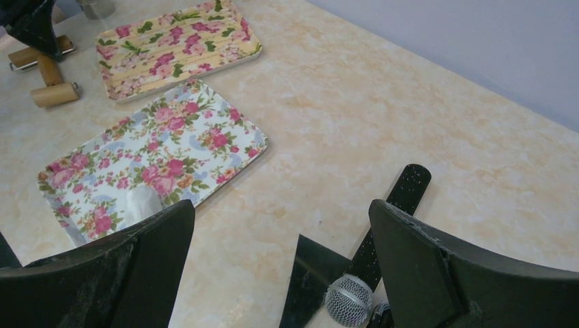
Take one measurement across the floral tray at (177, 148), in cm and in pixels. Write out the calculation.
True size: about 29.9 cm
Edge pixels: (60, 223), (239, 113)
Apparent size = sqrt((239 - 60)^2 + (223 - 113)^2) = 210 px
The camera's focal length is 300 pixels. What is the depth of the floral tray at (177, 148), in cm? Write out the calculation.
Distance from the camera = focal length * true size / apparent size = 300 * 29.9 / 210 = 42.7 cm
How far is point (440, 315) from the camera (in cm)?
8.1
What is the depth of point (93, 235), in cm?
39.9
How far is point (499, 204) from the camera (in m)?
0.42
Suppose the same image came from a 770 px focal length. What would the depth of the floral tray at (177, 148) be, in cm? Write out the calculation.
Distance from the camera = focal length * true size / apparent size = 770 * 29.9 / 210 = 109.6 cm
